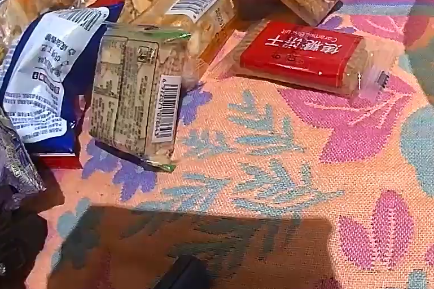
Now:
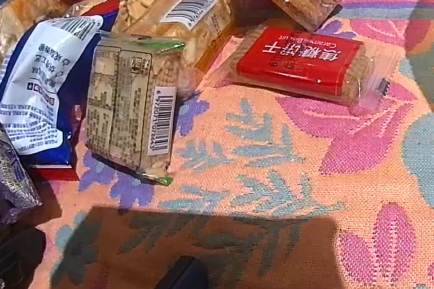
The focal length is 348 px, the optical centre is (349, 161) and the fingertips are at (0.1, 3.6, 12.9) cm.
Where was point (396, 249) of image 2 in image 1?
[394, 235]
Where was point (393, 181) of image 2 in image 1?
[391, 170]
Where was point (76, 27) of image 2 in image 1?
[82, 18]
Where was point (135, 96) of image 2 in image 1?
[141, 84]
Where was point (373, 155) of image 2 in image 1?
[372, 145]
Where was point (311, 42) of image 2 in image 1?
[313, 36]
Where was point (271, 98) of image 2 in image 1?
[273, 90]
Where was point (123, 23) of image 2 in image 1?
[128, 16]
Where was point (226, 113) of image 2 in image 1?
[229, 104]
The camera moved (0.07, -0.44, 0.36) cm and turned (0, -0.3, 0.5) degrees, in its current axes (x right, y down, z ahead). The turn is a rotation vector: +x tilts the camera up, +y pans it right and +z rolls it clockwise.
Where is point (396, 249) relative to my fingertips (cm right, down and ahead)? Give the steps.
In image 1: (394, 235)
Lens distortion: too large to triangulate
Estimated depth ~ 11.6 cm
Right of the camera = (x - centre x) * depth / focal length = (396 - 349) * 11.6 / 348 = 1.6 cm
Down from the camera = (y - centre y) * depth / focal length = (249 - 161) * 11.6 / 348 = 2.9 cm
Offset = (right, down, depth) - fingertips = (1.6, 2.9, 11.6) - (0.1, 3.6, 12.9) = (1.5, -0.7, -1.3) cm
Between the fingers? yes
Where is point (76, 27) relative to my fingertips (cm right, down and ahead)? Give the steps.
In image 1: (82, 18)
Lens distortion: too large to triangulate
Estimated depth ~ 12.1 cm
Right of the camera ~ -13.3 cm
Down from the camera ~ -6.5 cm
Offset = (right, down, depth) - fingertips = (-13.3, -6.5, 12.1) - (0.1, 3.6, 12.9) = (-13.4, -10.1, -0.8) cm
Between the fingers? no
